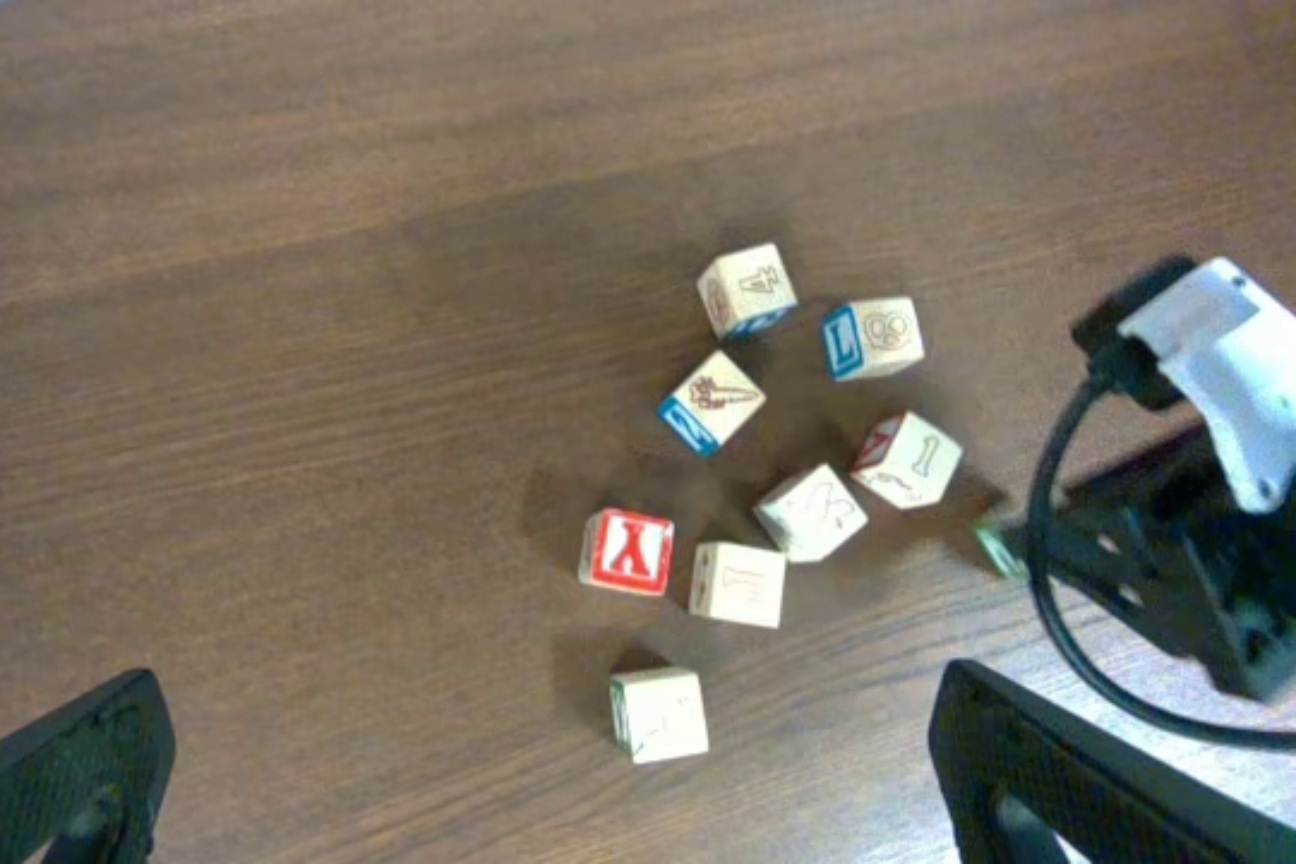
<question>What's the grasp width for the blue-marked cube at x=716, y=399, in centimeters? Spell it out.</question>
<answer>four centimetres</answer>
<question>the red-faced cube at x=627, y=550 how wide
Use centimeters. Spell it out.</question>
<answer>four centimetres</answer>
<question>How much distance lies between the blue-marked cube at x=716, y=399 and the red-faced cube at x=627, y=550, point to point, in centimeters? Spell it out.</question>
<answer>eight centimetres</answer>
